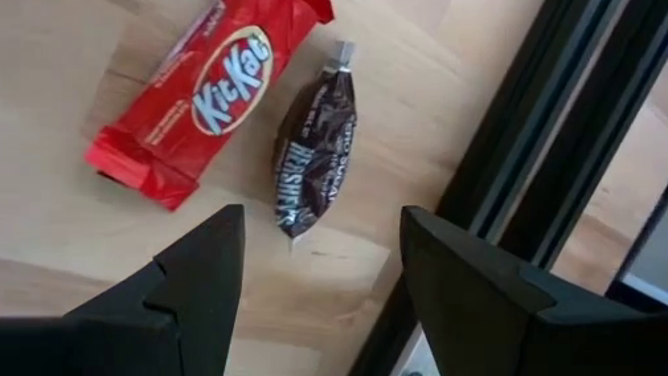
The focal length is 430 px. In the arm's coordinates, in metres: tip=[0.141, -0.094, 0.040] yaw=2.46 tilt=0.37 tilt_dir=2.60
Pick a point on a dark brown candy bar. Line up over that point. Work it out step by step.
Dark brown candy bar: pixel (314, 141)
Spot straight below the gripper: (271, 167)
Gap right in the image: about 0.015 m
Gap up in the image: about 0.010 m
Image right, in the arm's axes = (cos(yaw), sin(yaw)) = (cos(2.46), sin(2.46)) = (-0.777, 0.630)
Image up, in the arm's axes = (-sin(yaw), cos(yaw)) = (-0.630, -0.777)
Move = gap right * image right + gap up * image up = 0.015 * (-0.777, 0.630) + 0.010 * (-0.630, -0.777) = (-0.018, 0.002) m
Target = tip + move = (0.141, -0.094) + (-0.018, 0.002) = (0.123, -0.092) m
Distance to move = sqrt((-0.018)^2 + 0.002^2) = 0.018 m
Lined up before the move (within 0.02 m)? 0.018 < 0.02, so yes
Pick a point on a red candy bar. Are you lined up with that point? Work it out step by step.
Red candy bar: pixel (155, 150)
Spot straight below the gripper: (271, 167)
Gap right in the image: about -0.039 m
Gap up in the image: about 0.011 m
Image right, in the arm's axes = (cos(yaw), sin(yaw)) = (cos(2.46), sin(2.46)) = (-0.777, 0.630)
Image up, in the arm's axes = (-sin(yaw), cos(yaw)) = (-0.630, -0.777)
Move = gap right * image right + gap up * image up = -0.039 * (-0.777, 0.630) + 0.011 * (-0.630, -0.777) = (0.023, -0.033) m
Target = tip + move = (0.141, -0.094) + (0.023, -0.033) = (0.164, -0.127) m
Distance to move = sqrt(0.023^2 + (-0.033)^2) = 0.040 m
Lined up (within 0.02 m)? 0.040 >= 0.02, so no
